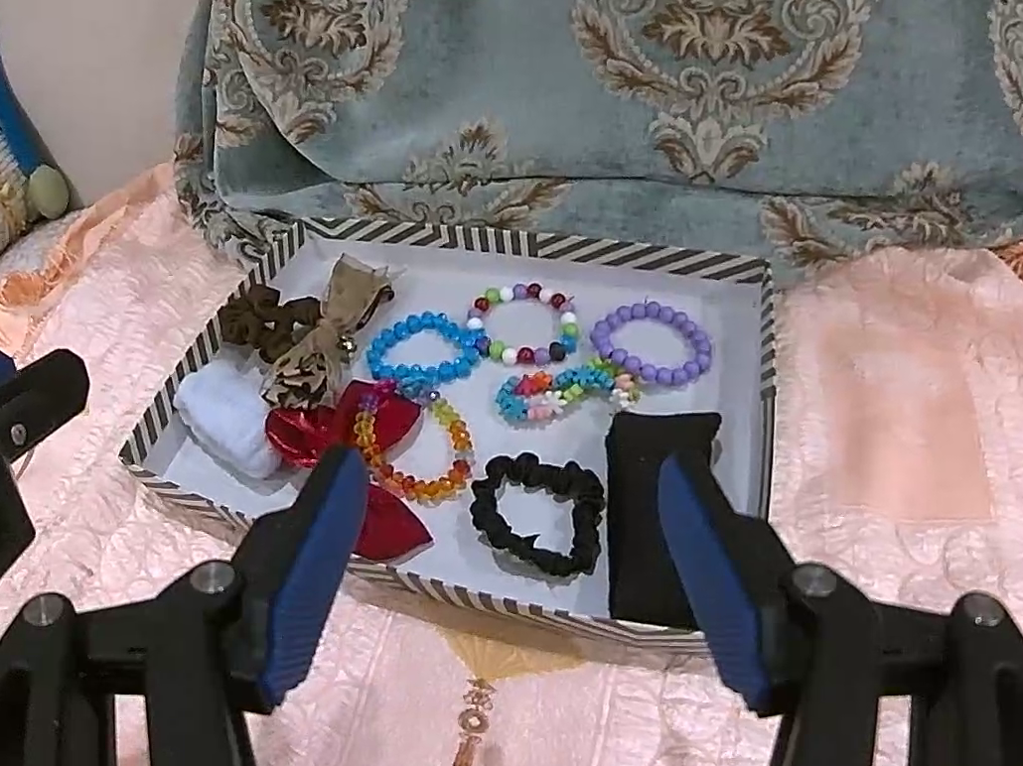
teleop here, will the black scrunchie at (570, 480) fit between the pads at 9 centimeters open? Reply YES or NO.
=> YES
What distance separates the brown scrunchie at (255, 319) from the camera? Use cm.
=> around 35.5 centimeters
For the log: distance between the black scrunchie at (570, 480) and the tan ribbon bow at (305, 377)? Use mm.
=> around 147 millimeters
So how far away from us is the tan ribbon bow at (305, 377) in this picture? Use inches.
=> around 12.1 inches
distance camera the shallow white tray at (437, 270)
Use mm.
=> around 412 millimeters
